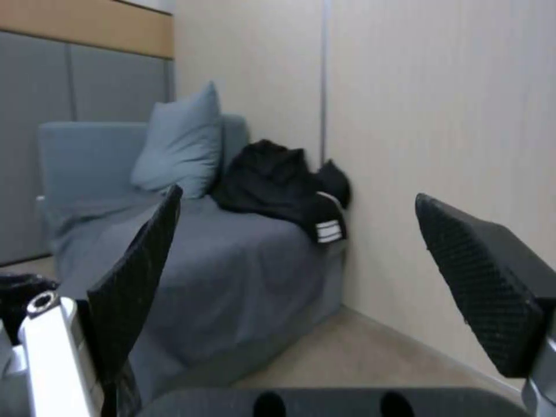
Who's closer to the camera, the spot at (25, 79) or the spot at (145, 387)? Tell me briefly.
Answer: That would be the spot at (145, 387).
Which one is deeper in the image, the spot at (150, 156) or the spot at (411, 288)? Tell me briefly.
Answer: The spot at (150, 156) is the farther one.
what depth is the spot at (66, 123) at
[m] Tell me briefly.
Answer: Somewhere near 1.38 m.
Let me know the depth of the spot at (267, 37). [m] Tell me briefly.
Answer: Roughly 1.20 m.
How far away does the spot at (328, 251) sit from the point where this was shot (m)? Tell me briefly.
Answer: The depth is 0.91 m.
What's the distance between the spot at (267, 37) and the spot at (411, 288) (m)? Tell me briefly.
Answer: It comes to 0.92 m.
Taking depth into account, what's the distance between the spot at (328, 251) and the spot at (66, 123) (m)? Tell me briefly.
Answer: My estimate is 1.36 m.
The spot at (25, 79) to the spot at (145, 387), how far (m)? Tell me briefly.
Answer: approx 1.46 m
